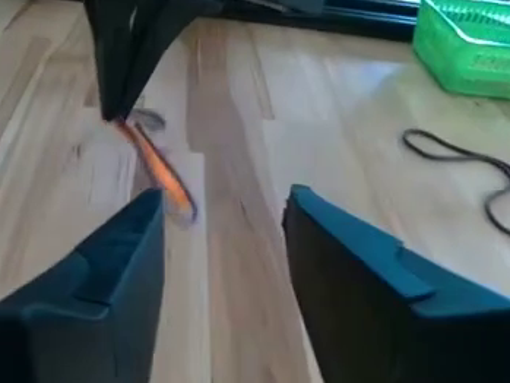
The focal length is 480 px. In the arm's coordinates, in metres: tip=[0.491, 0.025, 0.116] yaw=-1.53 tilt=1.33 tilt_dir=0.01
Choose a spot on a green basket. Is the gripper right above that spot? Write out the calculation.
Green basket: pixel (500, 50)
Where the gripper would land: below the picture
Error right in the picture ≈ 0.260 m
Error up in the picture ≈ 0.278 m
Picture right, in the arm's axes = (cos(yaw), sin(yaw)) = (cos(-1.53), sin(-1.53)) = (0.041, -0.999)
Picture up, in the arm's axes = (-sin(yaw), cos(yaw)) = (0.999, 0.041)
Move = error right * picture right + error up * picture up = 0.260 * (0.041, -0.999) + 0.278 * (0.999, 0.041) = (0.288, -0.248) m
Goal = tip + move = (0.491, 0.025) + (0.288, -0.248) = (0.779, -0.223) m
Length of the move = sqrt(0.288^2 + (-0.248)^2) = 0.380 m
Lined up (within 0.02 m)? 0.380 >= 0.02, so no
